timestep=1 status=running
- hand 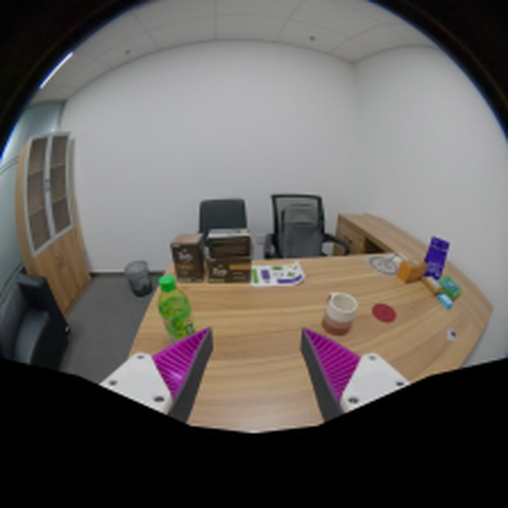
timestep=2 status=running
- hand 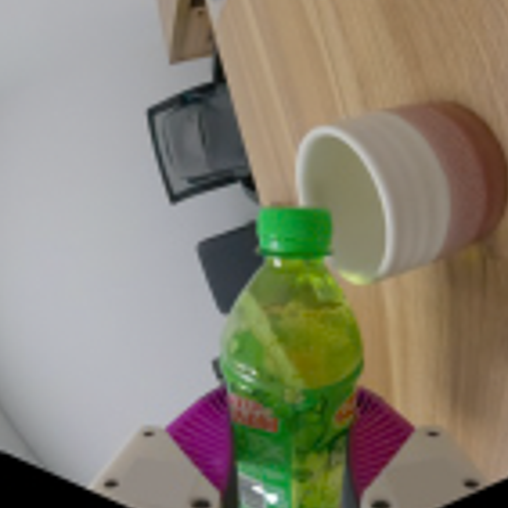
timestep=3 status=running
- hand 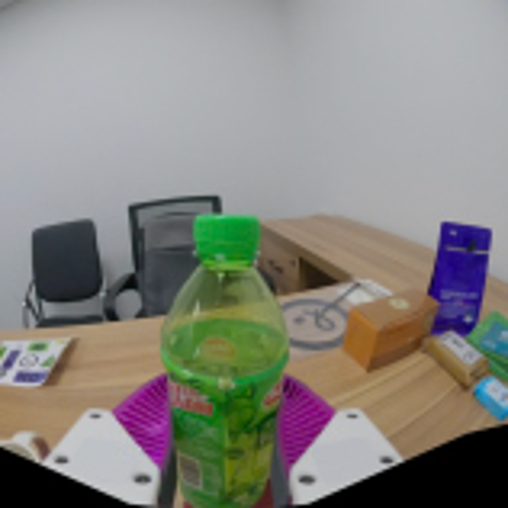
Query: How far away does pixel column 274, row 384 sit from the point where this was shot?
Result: about 97 millimetres
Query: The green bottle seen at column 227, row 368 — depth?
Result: about 89 millimetres
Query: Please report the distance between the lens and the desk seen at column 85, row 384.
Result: about 310 millimetres
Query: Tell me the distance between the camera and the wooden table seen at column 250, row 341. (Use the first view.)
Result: about 441 millimetres
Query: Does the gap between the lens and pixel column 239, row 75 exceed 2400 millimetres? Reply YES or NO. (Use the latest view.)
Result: NO
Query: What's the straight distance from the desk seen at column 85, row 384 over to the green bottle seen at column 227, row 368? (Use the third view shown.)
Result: about 346 millimetres
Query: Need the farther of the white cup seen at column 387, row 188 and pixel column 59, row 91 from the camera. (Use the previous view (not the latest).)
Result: pixel column 59, row 91
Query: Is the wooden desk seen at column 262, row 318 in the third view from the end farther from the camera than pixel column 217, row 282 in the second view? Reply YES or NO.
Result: NO
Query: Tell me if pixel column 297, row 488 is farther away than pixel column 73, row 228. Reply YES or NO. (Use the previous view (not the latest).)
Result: NO
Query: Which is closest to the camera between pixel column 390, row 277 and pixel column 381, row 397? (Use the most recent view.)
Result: pixel column 381, row 397
